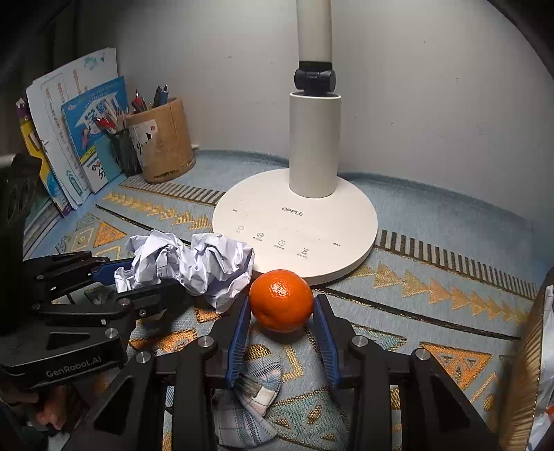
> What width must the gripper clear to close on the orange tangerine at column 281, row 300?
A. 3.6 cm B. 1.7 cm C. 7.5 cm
A. 3.6 cm
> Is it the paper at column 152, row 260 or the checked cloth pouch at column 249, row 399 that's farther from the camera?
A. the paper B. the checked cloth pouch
A. the paper
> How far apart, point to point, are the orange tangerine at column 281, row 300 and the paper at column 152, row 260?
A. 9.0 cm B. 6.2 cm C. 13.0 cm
A. 9.0 cm
